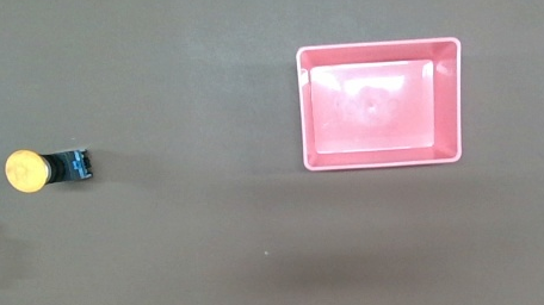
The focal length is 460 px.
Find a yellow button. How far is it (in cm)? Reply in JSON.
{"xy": [26, 169], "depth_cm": 41.8}
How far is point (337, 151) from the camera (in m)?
0.491
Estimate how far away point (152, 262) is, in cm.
51.6
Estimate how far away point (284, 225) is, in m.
0.508
